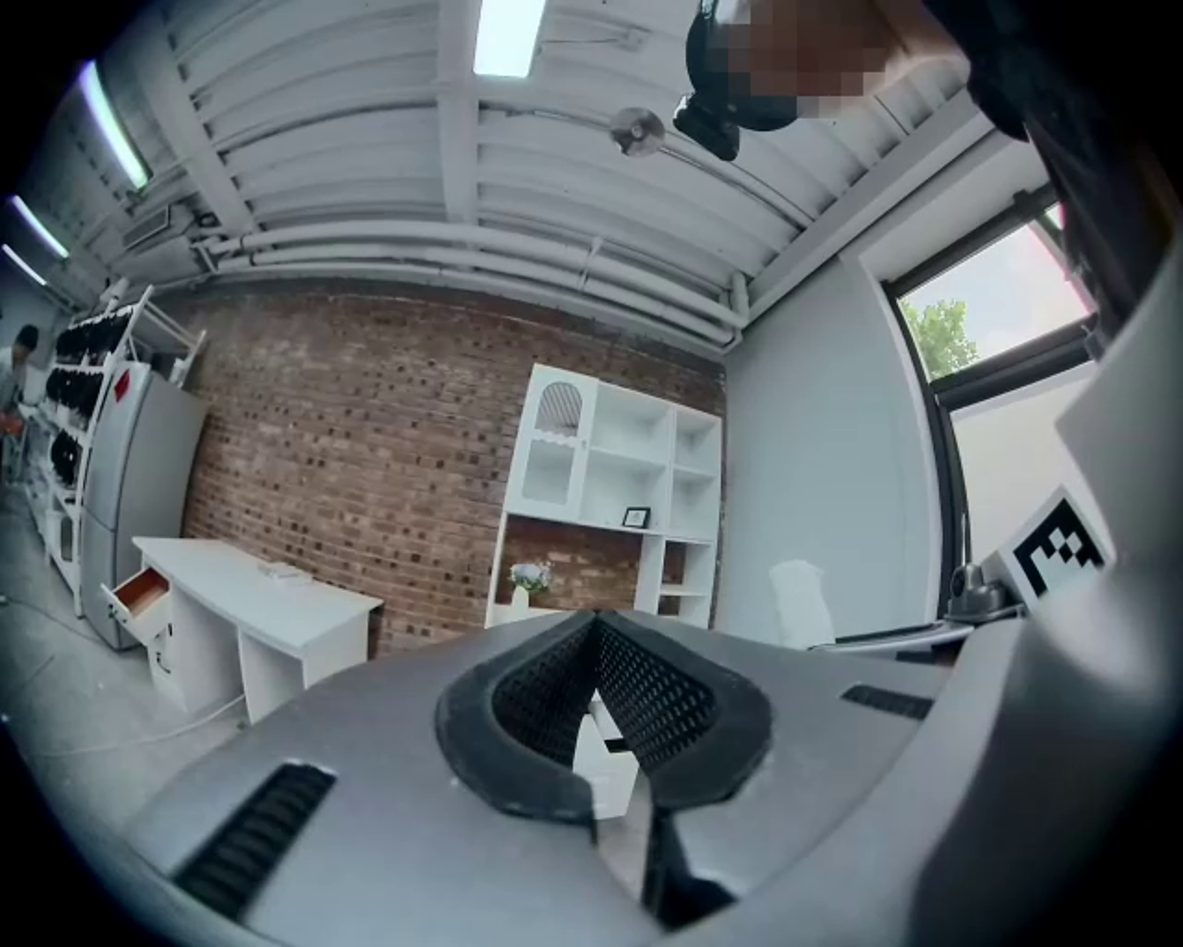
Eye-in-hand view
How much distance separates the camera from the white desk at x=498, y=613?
~112.7 centimeters

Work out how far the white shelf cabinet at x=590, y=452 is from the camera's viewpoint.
~119.3 centimeters

